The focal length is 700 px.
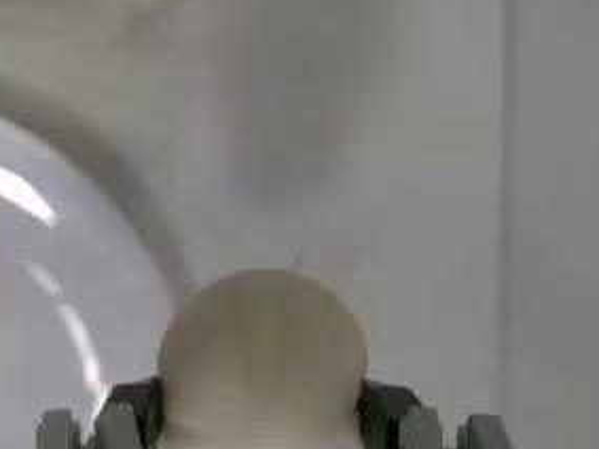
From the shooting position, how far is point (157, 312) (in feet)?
1.305

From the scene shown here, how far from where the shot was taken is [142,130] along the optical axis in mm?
406

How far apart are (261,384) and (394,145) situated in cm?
29.2

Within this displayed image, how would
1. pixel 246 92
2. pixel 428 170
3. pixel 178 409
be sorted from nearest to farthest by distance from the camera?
pixel 178 409 < pixel 246 92 < pixel 428 170

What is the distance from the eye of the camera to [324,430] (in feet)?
0.709

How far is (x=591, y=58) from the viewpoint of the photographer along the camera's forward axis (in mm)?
493

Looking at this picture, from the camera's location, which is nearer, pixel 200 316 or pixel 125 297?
pixel 200 316

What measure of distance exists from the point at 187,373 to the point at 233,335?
0.75 inches

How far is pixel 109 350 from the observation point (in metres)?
0.379

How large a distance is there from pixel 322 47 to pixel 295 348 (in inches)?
11.22

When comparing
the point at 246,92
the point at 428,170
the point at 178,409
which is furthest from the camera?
the point at 428,170

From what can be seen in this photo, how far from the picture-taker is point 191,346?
221 mm

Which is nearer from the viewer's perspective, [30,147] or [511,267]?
[30,147]

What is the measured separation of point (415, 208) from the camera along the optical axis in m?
0.483

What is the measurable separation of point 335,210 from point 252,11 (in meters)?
0.138

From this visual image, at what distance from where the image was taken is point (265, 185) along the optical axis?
0.437 metres

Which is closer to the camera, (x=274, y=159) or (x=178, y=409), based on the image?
(x=178, y=409)

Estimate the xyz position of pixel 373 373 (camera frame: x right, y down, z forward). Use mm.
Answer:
(47, 98, 461)

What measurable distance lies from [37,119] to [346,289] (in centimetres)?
21.9

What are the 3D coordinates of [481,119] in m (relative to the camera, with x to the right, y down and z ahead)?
(0.128, -0.074, 0.510)

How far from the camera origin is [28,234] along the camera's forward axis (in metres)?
0.361

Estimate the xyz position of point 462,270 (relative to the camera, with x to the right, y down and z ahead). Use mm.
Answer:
(111, 32, 495)

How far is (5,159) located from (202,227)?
12.1 centimetres
